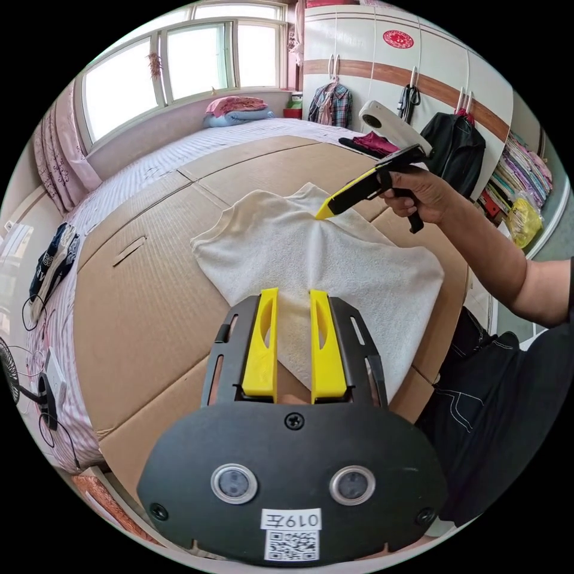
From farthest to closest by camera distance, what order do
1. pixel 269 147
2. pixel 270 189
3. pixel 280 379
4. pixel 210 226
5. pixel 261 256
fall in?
pixel 269 147 → pixel 270 189 → pixel 210 226 → pixel 261 256 → pixel 280 379

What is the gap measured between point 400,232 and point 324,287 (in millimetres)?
282

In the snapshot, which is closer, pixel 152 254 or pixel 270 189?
pixel 152 254

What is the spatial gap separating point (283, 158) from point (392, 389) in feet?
2.494

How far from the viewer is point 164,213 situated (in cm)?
37.5

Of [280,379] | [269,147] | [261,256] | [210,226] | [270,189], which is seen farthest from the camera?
[269,147]

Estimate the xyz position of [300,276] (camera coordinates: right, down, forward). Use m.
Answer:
(0.016, -0.022, 0.247)

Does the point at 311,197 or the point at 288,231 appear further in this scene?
the point at 311,197

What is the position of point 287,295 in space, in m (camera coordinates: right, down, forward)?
(-0.003, 0.006, 0.228)

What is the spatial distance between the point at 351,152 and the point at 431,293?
81.9 cm

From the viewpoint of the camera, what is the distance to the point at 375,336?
0.682 ft

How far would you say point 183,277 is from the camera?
0.267 metres

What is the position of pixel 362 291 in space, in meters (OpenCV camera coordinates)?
(0.108, 0.000, 0.238)

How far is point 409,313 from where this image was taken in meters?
0.228

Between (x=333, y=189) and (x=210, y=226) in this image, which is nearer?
(x=210, y=226)

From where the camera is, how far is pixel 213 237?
30.2 centimetres

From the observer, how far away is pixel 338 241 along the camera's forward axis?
281mm

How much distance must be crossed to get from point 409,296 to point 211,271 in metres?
0.331

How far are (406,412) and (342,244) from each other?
0.944ft

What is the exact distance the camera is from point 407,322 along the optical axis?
8.70 inches

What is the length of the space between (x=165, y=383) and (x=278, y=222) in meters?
0.328

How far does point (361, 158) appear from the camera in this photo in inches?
23.89

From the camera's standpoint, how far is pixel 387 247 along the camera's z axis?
0.272 metres
